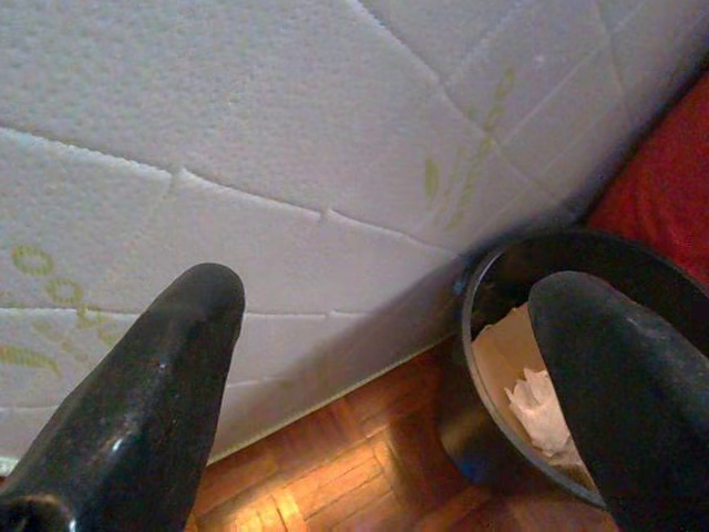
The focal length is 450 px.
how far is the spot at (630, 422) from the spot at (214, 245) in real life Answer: 23.1 centimetres
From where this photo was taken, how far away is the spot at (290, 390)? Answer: 53.6 centimetres
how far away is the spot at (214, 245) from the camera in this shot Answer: 26.0 centimetres
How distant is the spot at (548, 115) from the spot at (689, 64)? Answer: 17.7 centimetres
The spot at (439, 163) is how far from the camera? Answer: 31.4 centimetres
